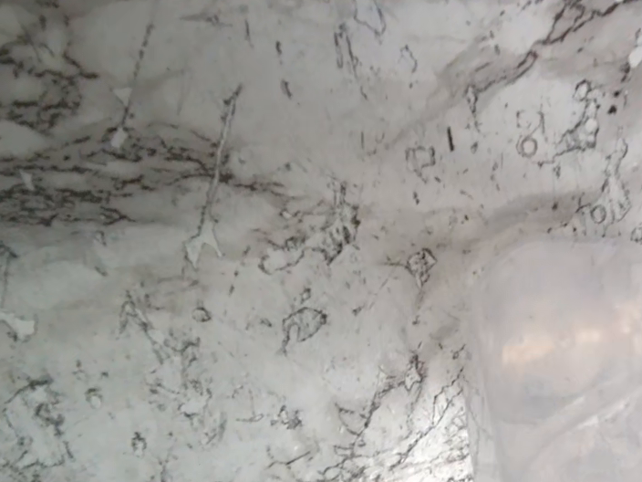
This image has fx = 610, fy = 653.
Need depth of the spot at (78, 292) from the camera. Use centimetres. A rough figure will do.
18 cm.
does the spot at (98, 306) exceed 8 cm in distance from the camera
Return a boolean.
True
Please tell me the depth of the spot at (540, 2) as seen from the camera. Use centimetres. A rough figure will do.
17 cm.
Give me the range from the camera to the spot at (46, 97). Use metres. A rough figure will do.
0.17 m.
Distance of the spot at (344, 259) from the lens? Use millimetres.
178 mm.
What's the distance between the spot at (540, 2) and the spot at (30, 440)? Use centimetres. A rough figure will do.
18 cm.
